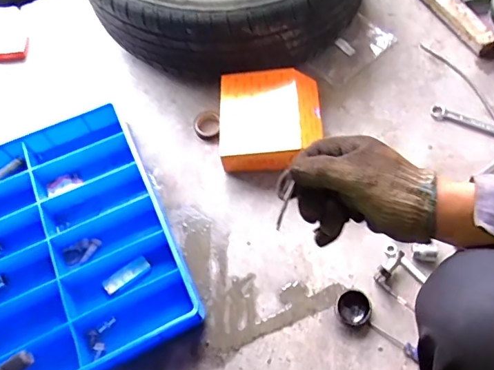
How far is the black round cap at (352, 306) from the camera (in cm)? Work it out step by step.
Edges: (354, 289), (354, 328)
Physical span ≈ 6.0 cm
Span in pixels = 328 - 289 = 39 px
Focal length ≈ 450 px
Distance = focal length × physical span / span in pixels = 450 × 6.0 / 39 = 69.2 cm
